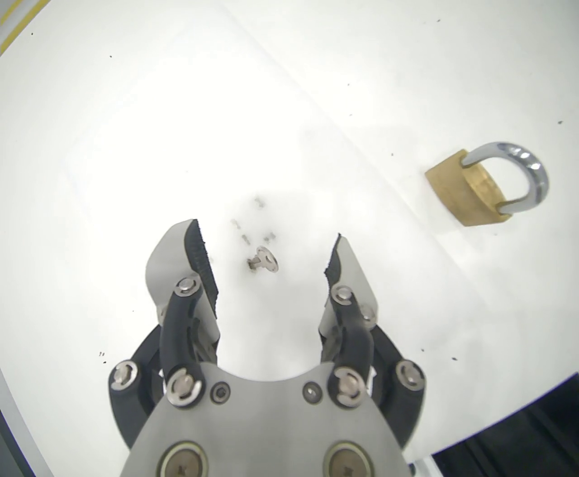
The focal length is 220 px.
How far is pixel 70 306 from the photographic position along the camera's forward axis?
7.78 inches

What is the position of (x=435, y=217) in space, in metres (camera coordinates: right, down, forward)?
(0.111, -0.016, 0.144)

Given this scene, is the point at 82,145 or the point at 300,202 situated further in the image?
the point at 82,145

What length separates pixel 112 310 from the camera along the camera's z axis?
18.8 centimetres

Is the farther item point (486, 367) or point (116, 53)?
point (116, 53)

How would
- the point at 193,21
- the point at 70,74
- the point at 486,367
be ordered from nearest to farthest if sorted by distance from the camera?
the point at 486,367 → the point at 193,21 → the point at 70,74

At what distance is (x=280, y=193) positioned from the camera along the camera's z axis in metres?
0.162

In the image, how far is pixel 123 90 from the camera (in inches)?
7.49

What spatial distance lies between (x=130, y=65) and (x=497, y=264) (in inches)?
13.51

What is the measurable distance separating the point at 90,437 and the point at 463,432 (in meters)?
0.335

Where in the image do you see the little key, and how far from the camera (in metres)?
[263, 259], 0.156 metres

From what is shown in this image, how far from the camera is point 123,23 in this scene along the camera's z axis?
7.59 inches

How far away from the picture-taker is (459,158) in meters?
0.115

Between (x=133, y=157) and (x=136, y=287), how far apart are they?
4.47 inches

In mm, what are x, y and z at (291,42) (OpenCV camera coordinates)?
(14, -159, 165)

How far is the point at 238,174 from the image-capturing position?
0.168m

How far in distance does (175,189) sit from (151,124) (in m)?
0.064

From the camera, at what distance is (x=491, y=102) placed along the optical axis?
0.454ft
